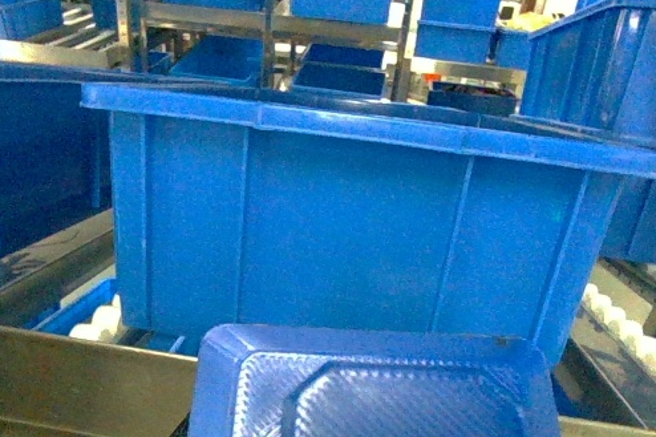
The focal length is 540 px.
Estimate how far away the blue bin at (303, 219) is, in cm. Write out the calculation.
Actual size ≈ 30.6 cm
Edge pixels: (116, 208), (601, 237)
Size in pixels = √((601 − 116)² + (237 − 208)²) = 486 px
Distance = focal length × actual size ÷ size in pixels = 540 × 30.6 ÷ 486 = 34.0 cm
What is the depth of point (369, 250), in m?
0.340
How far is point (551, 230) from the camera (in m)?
0.325
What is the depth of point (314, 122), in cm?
29.9
